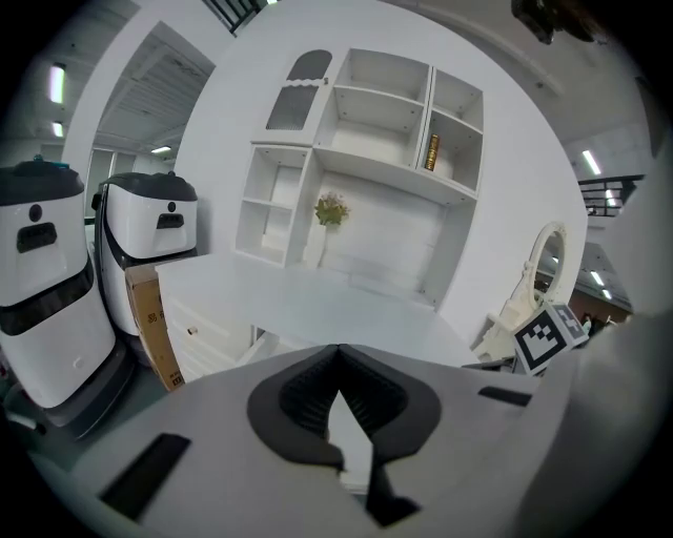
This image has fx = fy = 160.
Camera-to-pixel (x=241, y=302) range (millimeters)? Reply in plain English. Roughly 348mm.
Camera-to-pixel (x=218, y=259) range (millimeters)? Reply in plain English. Roughly 544mm.
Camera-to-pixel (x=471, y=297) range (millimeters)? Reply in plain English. Roughly 818mm.
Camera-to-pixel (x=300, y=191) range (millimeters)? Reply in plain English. Roughly 574mm.
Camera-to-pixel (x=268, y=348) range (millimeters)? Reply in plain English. Roughly 349mm.
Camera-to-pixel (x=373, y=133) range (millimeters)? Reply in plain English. Roughly 681mm.
